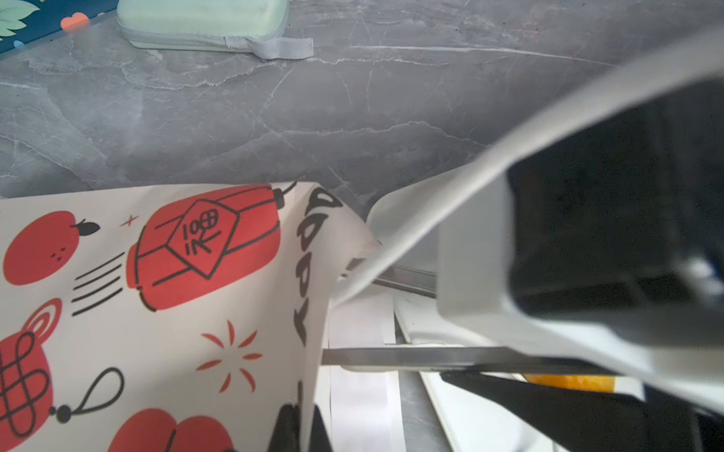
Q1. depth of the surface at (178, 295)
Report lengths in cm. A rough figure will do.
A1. 14cm

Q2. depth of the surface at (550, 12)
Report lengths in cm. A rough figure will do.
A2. 41cm

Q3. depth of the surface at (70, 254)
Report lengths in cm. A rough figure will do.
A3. 17cm

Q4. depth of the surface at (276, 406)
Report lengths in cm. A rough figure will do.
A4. 11cm

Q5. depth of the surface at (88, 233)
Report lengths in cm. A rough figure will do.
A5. 17cm

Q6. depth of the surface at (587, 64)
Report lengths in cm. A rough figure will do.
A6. 39cm

